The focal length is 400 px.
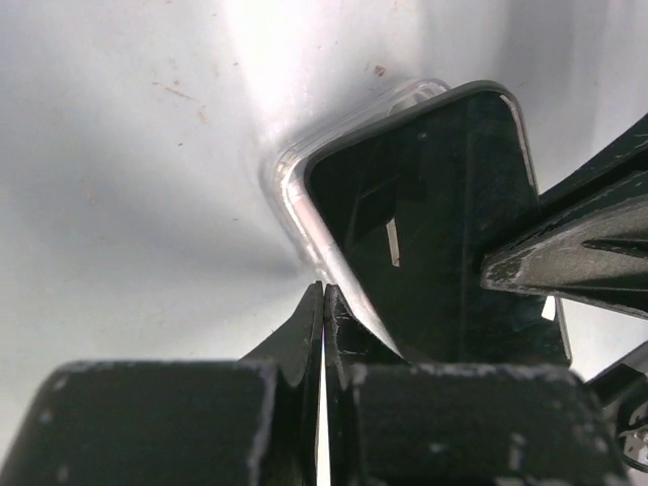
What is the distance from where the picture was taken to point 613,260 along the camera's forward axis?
0.132 metres

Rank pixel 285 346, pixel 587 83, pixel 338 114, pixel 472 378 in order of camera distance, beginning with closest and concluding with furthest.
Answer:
pixel 472 378 < pixel 285 346 < pixel 338 114 < pixel 587 83

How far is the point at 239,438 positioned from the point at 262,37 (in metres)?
0.121

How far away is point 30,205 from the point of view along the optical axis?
0.109 meters

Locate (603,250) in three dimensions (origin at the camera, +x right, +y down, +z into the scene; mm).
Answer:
(92, 1, 130)

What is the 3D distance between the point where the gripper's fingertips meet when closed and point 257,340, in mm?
33

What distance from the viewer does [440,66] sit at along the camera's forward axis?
0.498 ft

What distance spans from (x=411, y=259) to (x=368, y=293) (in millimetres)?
22

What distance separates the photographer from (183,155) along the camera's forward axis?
12.2 centimetres

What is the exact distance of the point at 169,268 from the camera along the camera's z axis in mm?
132

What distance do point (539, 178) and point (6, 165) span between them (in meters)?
0.213

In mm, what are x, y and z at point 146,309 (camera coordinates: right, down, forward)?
(-61, 21, 133)

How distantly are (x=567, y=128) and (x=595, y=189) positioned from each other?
8.2cm

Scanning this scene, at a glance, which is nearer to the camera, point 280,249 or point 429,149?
point 429,149

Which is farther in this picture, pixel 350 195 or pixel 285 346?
pixel 350 195

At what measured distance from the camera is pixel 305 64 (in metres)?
0.130

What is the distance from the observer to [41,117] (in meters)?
0.104

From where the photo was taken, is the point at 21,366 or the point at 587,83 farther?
the point at 587,83

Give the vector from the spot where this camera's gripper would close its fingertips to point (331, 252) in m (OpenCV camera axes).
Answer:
(0.003, -0.015, -0.005)

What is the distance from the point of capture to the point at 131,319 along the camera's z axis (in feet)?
0.431

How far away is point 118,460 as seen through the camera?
0.030 m

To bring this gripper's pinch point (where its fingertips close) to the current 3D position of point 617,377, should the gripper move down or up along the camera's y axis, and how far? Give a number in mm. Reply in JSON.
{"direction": "down", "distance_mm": 90}

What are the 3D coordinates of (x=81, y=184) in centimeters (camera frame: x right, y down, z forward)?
(-7.1, -1.8, 11.3)

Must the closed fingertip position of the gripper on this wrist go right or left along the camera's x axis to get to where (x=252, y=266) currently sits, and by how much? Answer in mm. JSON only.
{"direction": "left", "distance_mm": 26}

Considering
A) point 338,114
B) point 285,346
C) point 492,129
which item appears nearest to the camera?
point 285,346

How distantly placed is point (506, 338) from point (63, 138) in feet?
0.564

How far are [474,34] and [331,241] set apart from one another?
3.91 inches
